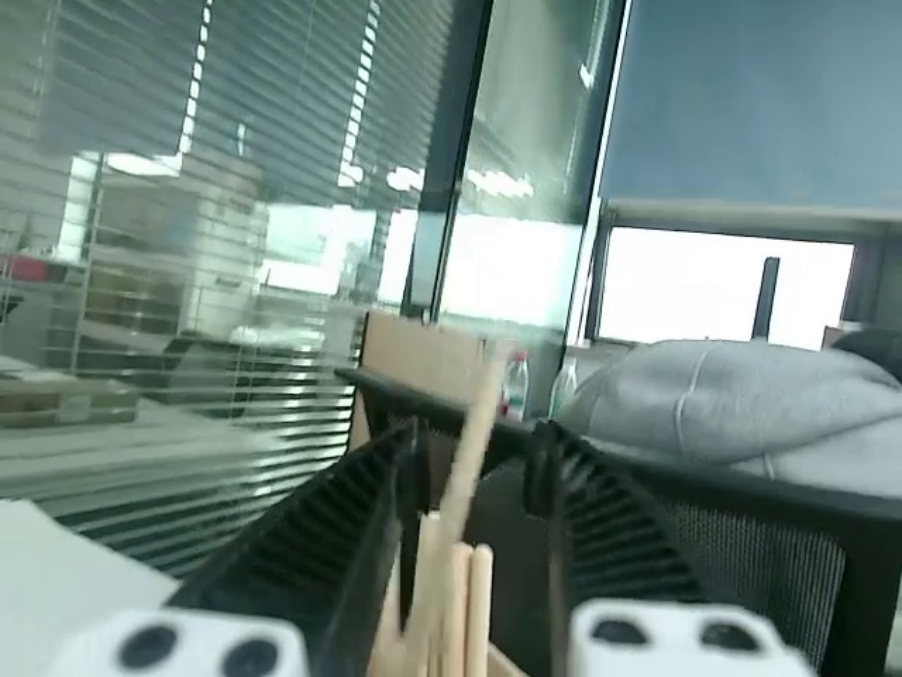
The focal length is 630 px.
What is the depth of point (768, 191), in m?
2.11
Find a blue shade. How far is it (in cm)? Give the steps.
Pixel: (123, 52)
Edge pixels: (49, 75), (190, 77)
Span in pixels = √((190 − 49)² + (77 − 75)²) = 141 px
Physical span ≈ 16.8 cm
Distance from the camera = focal length × physical span ÷ span in pixels = 630 × 16.8 ÷ 141 = 75.1 cm
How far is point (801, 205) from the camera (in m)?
2.08
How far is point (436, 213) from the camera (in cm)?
134.1
